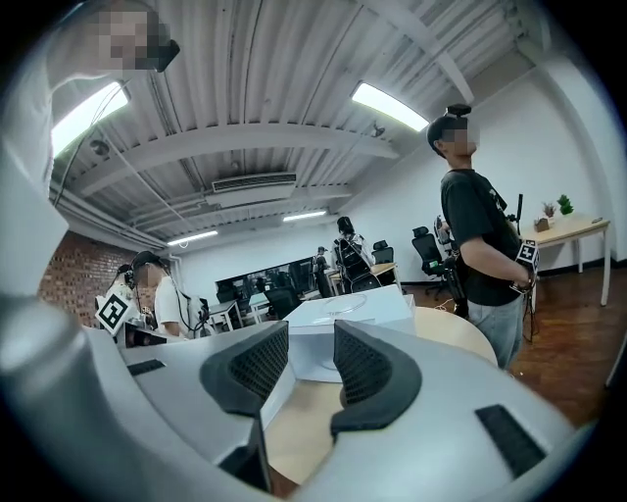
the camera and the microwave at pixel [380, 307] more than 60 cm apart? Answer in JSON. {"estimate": false}
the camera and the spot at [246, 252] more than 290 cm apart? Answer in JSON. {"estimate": true}
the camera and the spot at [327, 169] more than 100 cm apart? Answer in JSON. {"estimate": true}
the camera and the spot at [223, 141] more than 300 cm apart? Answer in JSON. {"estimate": false}
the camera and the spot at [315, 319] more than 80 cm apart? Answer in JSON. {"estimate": false}
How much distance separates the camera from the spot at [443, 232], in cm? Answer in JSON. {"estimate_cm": 168.0}
